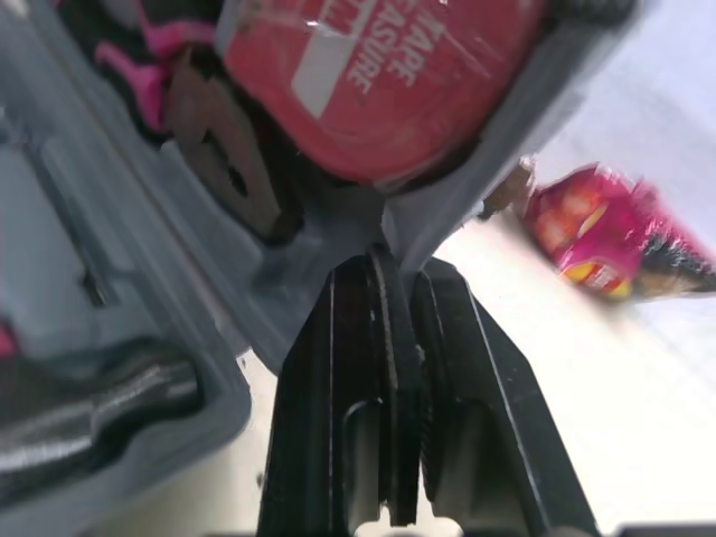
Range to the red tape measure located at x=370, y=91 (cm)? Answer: around 6.9 cm
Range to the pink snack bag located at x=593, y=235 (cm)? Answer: around 40.2 cm
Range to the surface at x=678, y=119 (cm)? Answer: around 48.6 cm
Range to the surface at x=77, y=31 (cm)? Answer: around 14.2 cm
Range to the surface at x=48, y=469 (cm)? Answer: around 7.8 cm
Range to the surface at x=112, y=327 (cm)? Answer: around 11.2 cm
